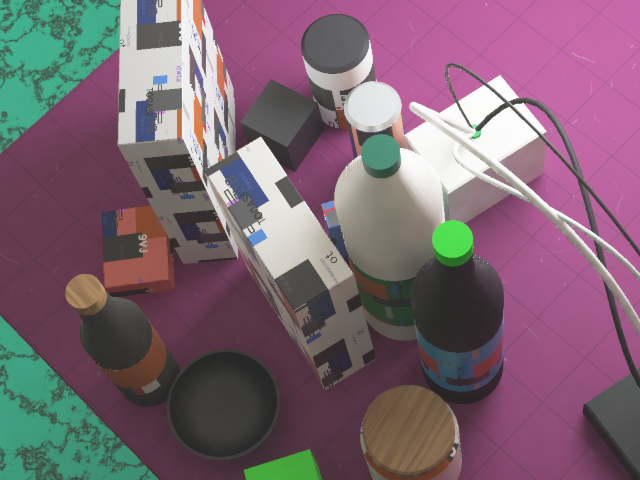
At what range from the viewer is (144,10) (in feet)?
3.871

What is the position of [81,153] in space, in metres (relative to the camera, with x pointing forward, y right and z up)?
(1.432, -0.249, 0.090)

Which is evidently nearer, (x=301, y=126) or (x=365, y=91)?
(x=365, y=91)

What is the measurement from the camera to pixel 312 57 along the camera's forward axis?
130.2 centimetres

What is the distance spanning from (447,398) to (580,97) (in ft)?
1.133

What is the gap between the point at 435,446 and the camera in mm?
1146

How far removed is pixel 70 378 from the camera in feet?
4.377

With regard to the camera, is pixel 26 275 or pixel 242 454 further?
pixel 26 275

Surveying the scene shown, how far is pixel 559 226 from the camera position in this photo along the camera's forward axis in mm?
1096

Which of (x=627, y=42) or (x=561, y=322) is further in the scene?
(x=627, y=42)

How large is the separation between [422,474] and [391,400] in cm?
6.7

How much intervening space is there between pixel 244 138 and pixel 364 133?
0.197 meters

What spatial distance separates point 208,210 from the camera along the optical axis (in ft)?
4.116

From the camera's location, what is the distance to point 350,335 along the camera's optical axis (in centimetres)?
121.5

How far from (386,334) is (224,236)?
180 millimetres

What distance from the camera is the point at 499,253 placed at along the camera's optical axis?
1332 millimetres

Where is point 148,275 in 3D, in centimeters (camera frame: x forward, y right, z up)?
(133.6, -16.7, -3.5)
